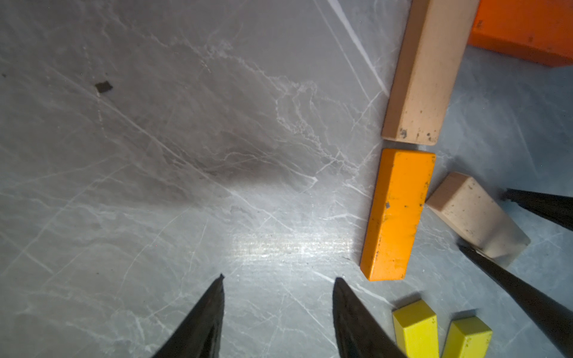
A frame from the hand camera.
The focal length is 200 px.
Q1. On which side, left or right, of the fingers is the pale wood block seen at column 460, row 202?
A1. right

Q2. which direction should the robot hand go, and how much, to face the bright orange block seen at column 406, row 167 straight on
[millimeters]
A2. right 77, up 38

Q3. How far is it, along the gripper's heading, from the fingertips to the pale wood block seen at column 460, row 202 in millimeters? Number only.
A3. 50

